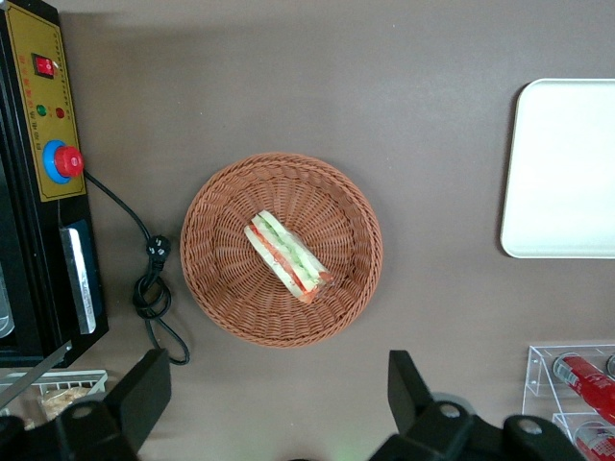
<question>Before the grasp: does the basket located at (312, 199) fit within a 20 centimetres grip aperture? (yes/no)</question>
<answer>No</answer>
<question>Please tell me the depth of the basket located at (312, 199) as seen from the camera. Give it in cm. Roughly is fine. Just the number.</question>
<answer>56</answer>
